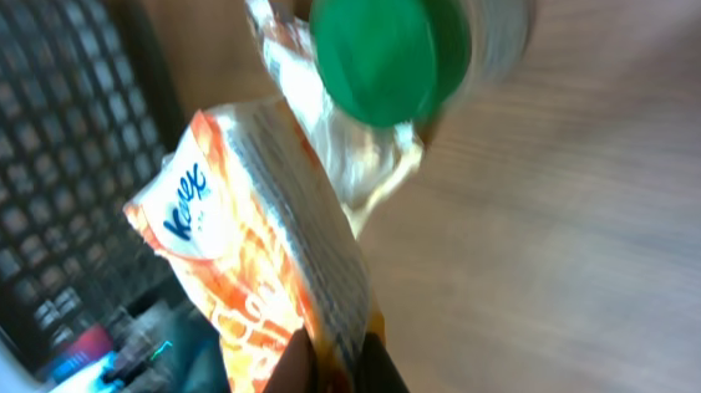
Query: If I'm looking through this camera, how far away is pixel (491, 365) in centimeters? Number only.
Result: 32.2
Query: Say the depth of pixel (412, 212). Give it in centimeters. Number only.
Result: 30.8
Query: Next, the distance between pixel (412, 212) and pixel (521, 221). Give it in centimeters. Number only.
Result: 8.4
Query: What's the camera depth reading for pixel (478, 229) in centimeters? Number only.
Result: 27.1
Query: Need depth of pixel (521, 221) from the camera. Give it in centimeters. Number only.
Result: 24.5
